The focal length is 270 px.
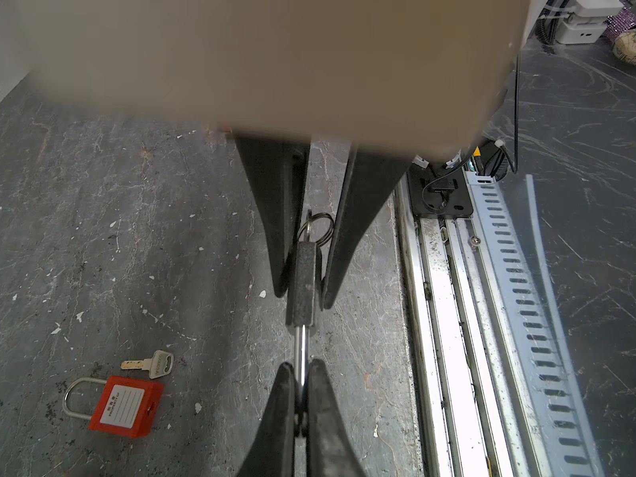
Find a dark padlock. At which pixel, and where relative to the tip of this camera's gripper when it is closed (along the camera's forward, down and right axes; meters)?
[304, 284], offset (-0.002, -0.032, 0.002)

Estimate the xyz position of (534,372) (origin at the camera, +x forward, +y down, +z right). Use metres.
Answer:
(0.264, 0.114, 0.198)

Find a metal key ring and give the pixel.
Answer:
(320, 225)

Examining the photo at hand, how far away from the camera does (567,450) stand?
23.9 cm

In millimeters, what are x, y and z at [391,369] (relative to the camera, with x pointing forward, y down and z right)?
(266, 115, 69)

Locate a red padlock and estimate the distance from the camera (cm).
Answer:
[125,406], 23.1 cm

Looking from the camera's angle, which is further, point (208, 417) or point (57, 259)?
point (57, 259)

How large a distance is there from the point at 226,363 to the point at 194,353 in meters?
0.036

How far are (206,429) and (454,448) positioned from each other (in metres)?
0.215

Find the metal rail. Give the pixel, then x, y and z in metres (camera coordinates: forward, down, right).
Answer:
[441,330], at (0.282, 0.085, 0.123)

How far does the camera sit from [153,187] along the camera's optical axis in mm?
365

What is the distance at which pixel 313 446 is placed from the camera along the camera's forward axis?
0.220 feet

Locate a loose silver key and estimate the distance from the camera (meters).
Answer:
(152, 363), 0.263 meters

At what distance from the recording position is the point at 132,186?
36.6 cm

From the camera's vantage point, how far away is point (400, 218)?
0.345 m

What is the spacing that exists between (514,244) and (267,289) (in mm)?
288

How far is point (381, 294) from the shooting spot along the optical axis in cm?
29.8

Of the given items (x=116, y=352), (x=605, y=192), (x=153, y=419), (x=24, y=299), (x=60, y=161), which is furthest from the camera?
(x=60, y=161)

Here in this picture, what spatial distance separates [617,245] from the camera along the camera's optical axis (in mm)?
322

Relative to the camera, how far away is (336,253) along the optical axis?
0.105m

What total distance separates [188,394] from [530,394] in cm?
31.1

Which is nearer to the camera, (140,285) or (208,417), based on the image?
(208,417)
